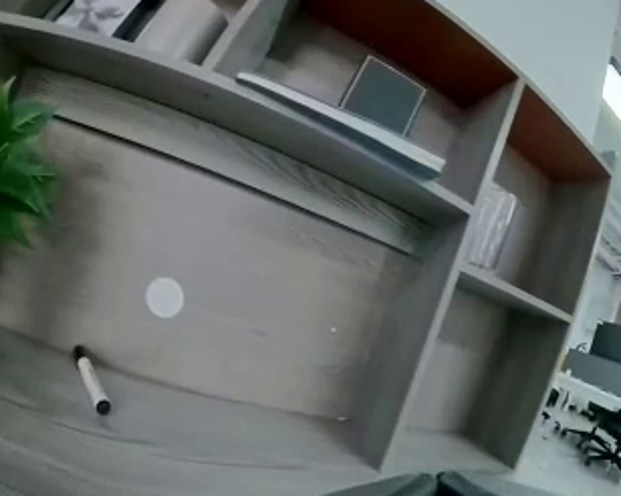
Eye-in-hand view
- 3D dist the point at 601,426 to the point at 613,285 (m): 2.890
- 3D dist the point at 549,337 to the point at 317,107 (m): 0.467
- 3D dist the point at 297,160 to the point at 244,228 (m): 0.109
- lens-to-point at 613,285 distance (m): 3.146
